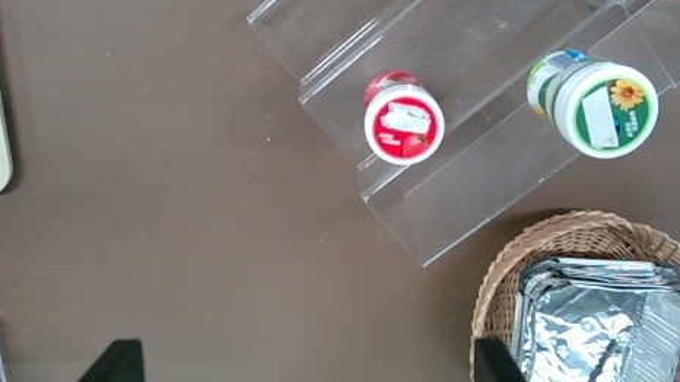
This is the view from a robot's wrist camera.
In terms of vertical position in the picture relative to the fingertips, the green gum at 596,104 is further up.
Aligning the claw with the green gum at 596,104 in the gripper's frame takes 15 cm right and 6 cm up.
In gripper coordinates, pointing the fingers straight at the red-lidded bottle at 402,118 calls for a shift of 5 cm right and 4 cm up.
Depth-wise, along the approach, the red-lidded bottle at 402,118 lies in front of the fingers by 24 cm.
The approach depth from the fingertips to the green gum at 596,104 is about 18 cm.
